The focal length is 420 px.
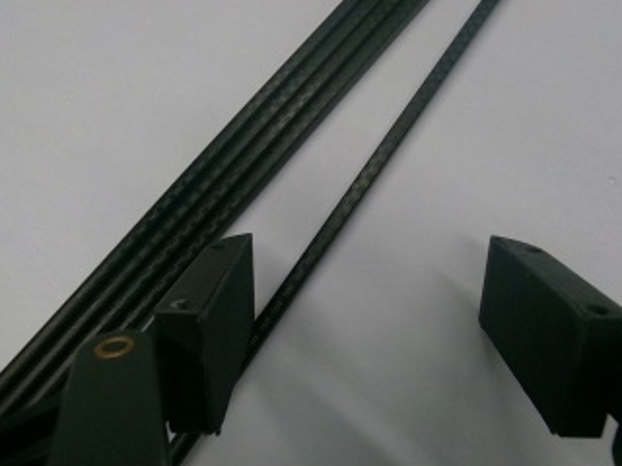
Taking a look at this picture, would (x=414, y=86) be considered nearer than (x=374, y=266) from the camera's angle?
No

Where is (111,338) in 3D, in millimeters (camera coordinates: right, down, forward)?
(-30, 16, 65)

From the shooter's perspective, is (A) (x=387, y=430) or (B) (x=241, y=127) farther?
(B) (x=241, y=127)

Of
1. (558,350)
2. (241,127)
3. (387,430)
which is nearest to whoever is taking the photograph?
(558,350)

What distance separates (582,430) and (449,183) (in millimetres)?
75

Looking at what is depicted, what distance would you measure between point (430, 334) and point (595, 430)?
46 mm

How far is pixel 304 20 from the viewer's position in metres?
0.153

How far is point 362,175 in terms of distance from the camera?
12.7cm

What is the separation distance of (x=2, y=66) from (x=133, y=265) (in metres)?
0.095

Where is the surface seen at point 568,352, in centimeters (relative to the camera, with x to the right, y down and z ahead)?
(4.0, 1.9, 6.4)

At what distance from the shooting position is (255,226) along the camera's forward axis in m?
0.122

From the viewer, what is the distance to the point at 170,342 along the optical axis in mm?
66

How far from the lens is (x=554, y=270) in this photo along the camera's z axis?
0.074 meters

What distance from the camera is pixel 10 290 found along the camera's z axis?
11.8 cm

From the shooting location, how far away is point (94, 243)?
0.122 metres

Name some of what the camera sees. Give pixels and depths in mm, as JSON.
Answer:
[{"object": "single rod", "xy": [383, 146], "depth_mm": 130}]

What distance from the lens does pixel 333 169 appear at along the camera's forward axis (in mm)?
128

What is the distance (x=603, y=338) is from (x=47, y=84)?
171 mm
